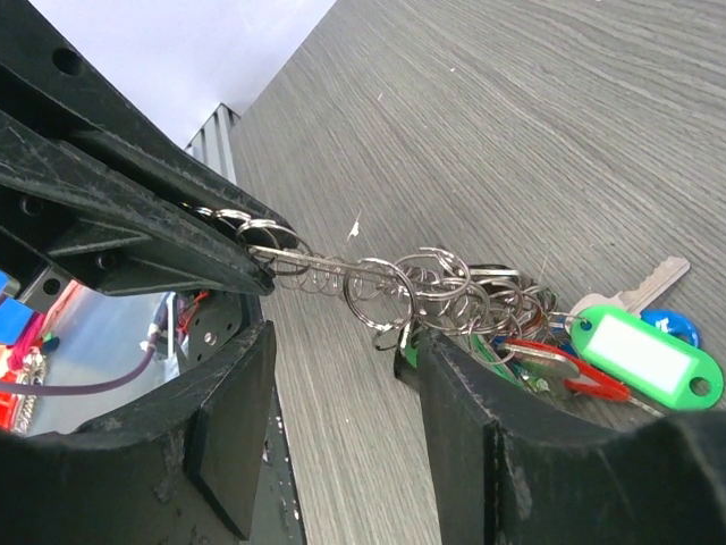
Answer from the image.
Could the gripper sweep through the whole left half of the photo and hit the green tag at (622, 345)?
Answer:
no
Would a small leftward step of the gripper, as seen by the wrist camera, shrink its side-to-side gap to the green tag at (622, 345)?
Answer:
no
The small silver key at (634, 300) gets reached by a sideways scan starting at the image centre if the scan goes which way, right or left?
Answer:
right
